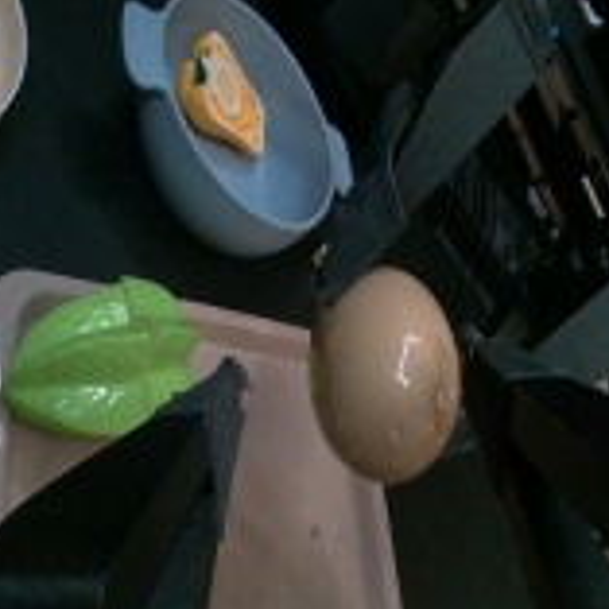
When you look at this photo, can you tell me which of the two, point [292, 137] or point [510, 29], is positioned farther away from the camera that took it? Answer in JSON.
Answer:
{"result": "point [292, 137]"}
How far away does point [172, 126] sit from the point where this was shot? Answer in centimeters. Answer in JSON.
Answer:
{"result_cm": 30.7}
So how far away from us is point [579, 56] in this picture? Answer in centimeters. Answer in JSON.
Answer:
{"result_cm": 19.0}
What's the z-distance of point [118, 413] from the camera? Answer in centimeters. Answer in JSON.
Answer:
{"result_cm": 24.6}
Camera-to-point [273, 98] range? Answer in centimeters. Answer in JSON.
Answer:
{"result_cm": 40.8}
What depth would a depth sensor at the camera report for point [281, 129]? Answer in centimeters. Answer in JSON.
Answer:
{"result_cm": 40.8}
